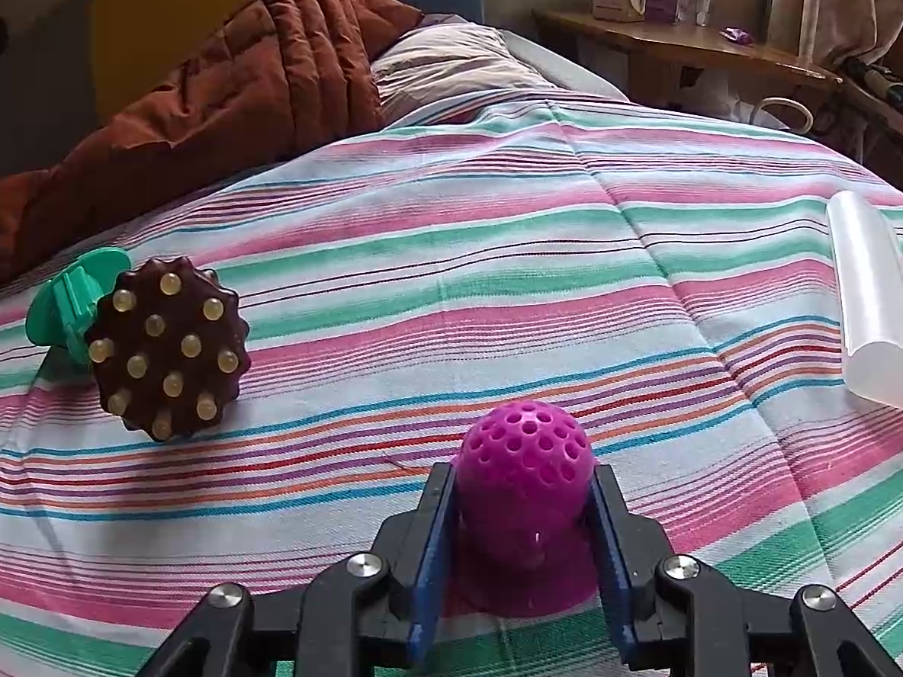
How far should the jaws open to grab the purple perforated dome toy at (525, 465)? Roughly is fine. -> about 3 centimetres
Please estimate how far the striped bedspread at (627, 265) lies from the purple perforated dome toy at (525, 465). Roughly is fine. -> about 14 centimetres
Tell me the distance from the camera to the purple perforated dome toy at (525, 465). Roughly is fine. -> about 10 centimetres
